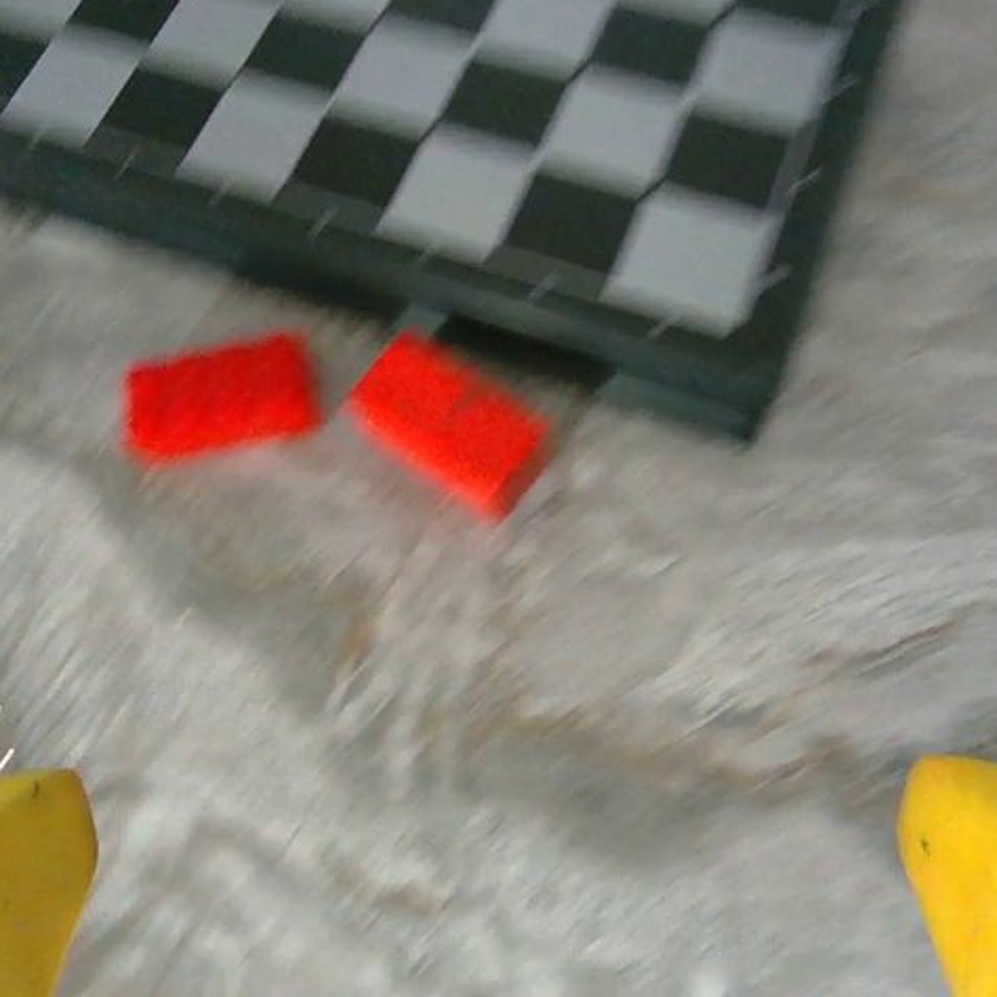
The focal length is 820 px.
How far laterally do the gripper fingers have to travel to be aligned with the board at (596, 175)?
1) right 0.035 metres
2) left 0.035 metres
1)
If I'm looking through this camera, how far away is the board?
1) 0.546 metres
2) 0.270 metres
2)
